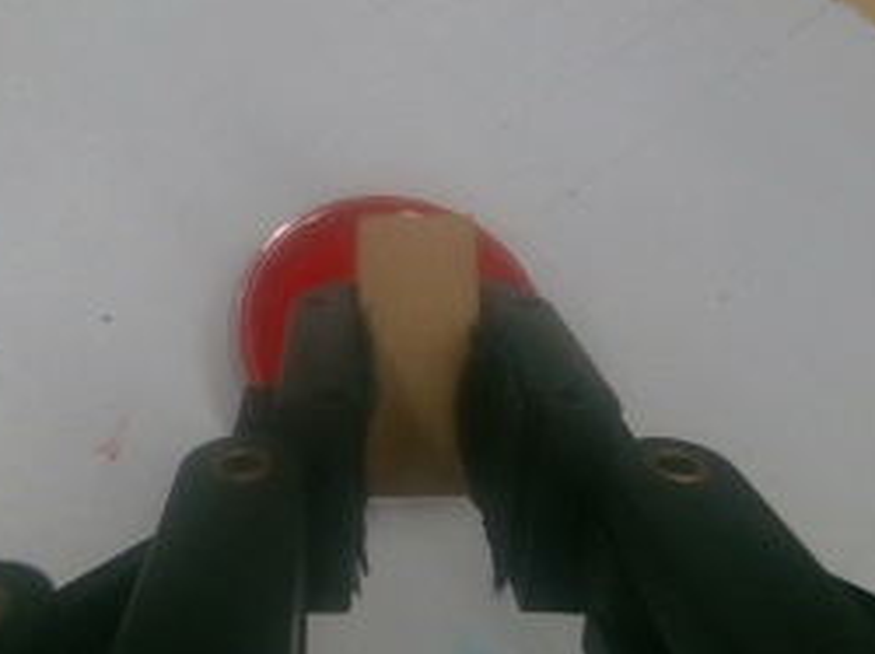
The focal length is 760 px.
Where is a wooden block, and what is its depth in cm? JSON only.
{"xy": [418, 250], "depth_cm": 10.7}
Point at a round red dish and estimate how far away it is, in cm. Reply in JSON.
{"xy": [309, 253], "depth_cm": 19.2}
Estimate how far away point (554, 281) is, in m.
0.213
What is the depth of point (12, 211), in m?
0.203
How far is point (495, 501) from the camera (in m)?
0.087
